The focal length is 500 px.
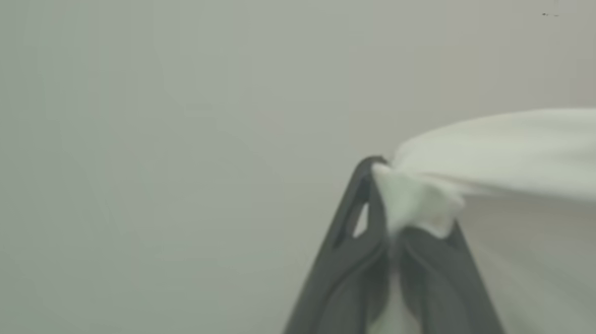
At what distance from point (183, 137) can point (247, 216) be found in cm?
7.0

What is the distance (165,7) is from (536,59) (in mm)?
259

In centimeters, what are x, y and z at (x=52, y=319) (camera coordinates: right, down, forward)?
(-17.5, 11.0, 41.2)

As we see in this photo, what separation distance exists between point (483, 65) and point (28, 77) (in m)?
0.314

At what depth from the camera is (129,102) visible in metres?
0.371

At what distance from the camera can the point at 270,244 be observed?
367 mm

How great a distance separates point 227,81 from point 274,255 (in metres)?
0.125

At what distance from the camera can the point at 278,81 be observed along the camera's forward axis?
348 millimetres

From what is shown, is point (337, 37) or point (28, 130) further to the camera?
point (28, 130)

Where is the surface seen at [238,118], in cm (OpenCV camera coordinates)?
(-3.9, -3.4, 35.7)

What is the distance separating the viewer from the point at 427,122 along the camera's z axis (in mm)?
336

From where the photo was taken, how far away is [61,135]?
38.5 centimetres

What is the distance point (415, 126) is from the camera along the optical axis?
340 millimetres

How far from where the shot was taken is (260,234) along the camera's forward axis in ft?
1.204

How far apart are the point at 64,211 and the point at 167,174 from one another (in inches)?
3.15

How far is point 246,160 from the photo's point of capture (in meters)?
0.361

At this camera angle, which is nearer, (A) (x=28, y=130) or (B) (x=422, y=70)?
(B) (x=422, y=70)

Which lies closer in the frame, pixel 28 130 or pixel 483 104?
pixel 483 104

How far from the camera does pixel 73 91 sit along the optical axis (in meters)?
0.378

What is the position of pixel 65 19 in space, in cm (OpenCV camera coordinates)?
(-15.5, -10.1, 37.1)

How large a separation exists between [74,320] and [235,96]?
0.671ft
